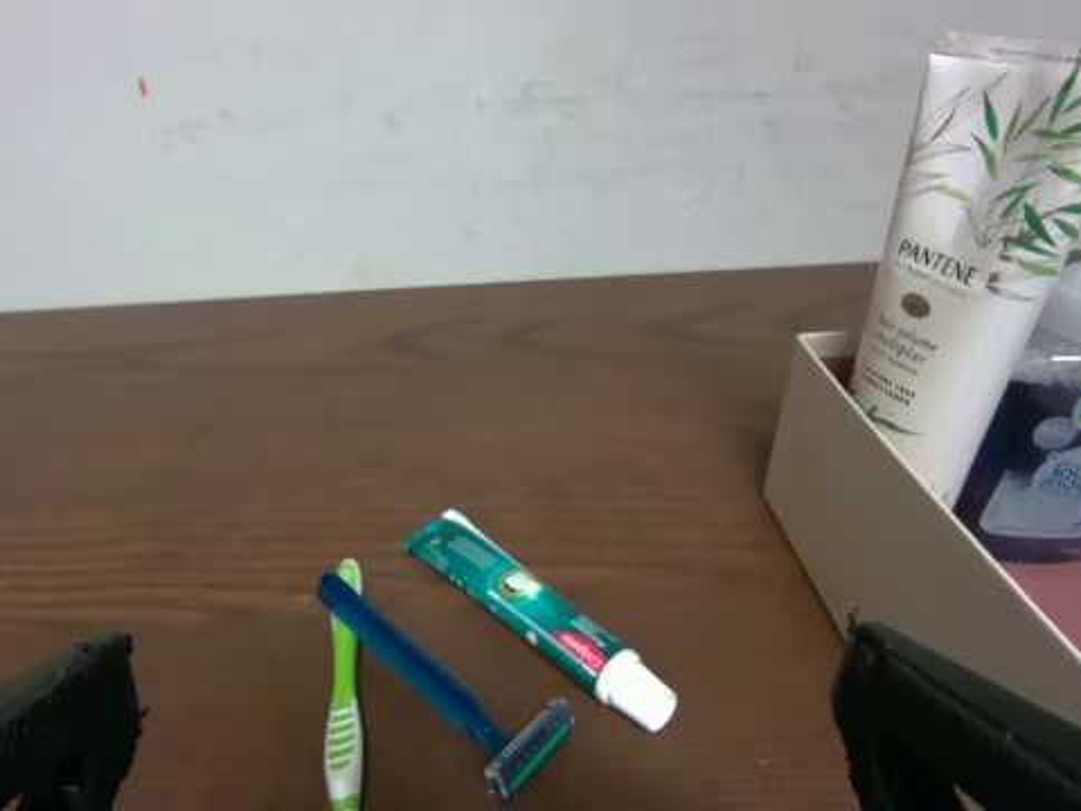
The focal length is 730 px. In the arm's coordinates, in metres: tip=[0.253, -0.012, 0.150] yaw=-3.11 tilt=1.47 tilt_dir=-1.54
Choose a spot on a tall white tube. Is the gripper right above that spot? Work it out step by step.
Tall white tube: at (974, 248)
Spot straight below the gripper: below the image
Offset right in the image ~ 0.166 m
Offset up in the image ~ 0.167 m
Image right, in the arm's axes = (cos(yaw), sin(yaw)) = (cos(-3.11), sin(-3.11)) = (-1.000, -0.032)
Image up, in the arm's axes = (-sin(yaw), cos(yaw)) = (0.032, -1.000)
Move = offset right * image right + offset up * image up = 0.166 * (-1.000, -0.032) + 0.167 * (0.032, -1.000) = (-0.161, -0.172) m
New position = tip + move = (0.253, -0.012) + (-0.161, -0.172) = (0.092, -0.184) m
Distance to move = sqrt((-0.161)**2 + (-0.172)**2) = 0.236 m
Lined up (within 0.02 m)? 0.236 >= 0.02, so no
